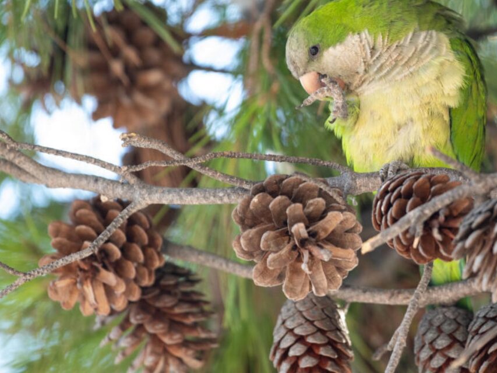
Question: How far from the camera would you say the pine branch at (345, 290) is?
Answer: approx. 56.8 cm

Question: At what distance from the camera does the thin twig at (239, 156) appear?
Answer: approx. 50.6 cm

Question: Looking at this photo, what's the depth of the point at (451, 319)?
Answer: approx. 56.2 cm

Question: What's the distance between the pine cone at (297, 236) and the thin twig at (239, 156)?
Answer: approx. 5.6 cm

Question: Let me know the depth of the pine cone at (297, 236).
Answer: approx. 48.2 cm

Question: depth from camera for the point at (103, 57)
Answer: approx. 77.2 cm

Question: How far from the camera would you say the point at (234, 24) is?
Answer: approx. 79.2 cm

Question: Say whether the point at (449, 26) is located less than 140 cm from the camera that shot this. Answer yes or no.
Answer: yes

